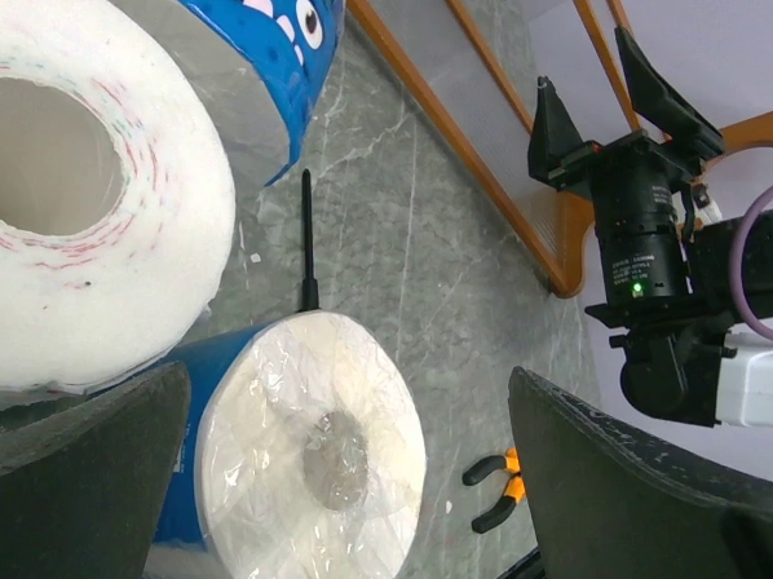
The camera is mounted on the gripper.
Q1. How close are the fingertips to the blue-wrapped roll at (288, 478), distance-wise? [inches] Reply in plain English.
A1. Approximately 2.1 inches.

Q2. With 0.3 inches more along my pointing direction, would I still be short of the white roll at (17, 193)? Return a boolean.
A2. true

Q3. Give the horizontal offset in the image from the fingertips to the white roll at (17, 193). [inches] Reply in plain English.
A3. I'd say 2.9 inches left.

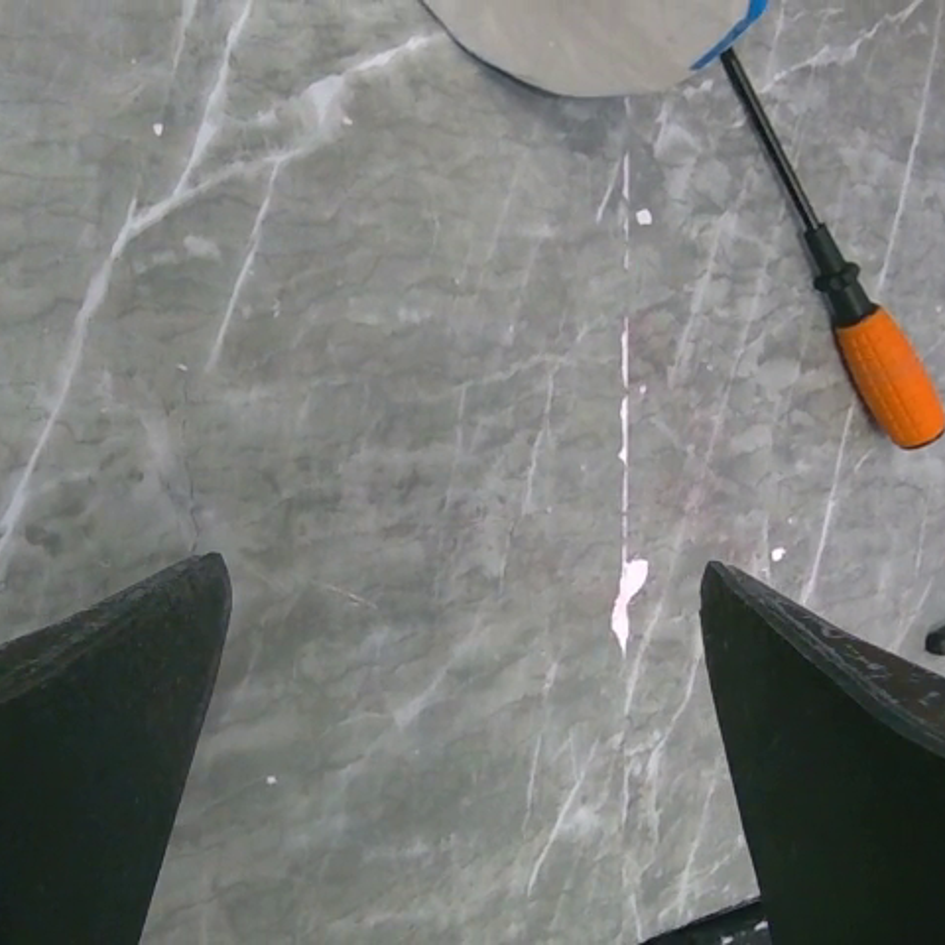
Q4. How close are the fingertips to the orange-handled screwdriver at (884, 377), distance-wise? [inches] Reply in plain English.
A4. Approximately 10.7 inches.

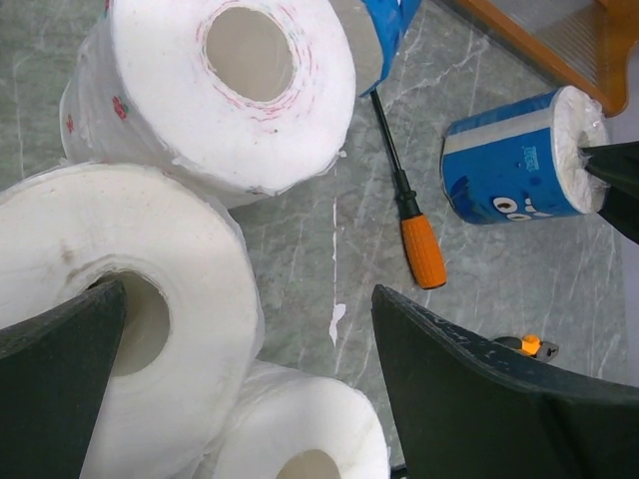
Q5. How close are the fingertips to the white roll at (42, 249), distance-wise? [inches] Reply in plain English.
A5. Approximately 2.6 inches.

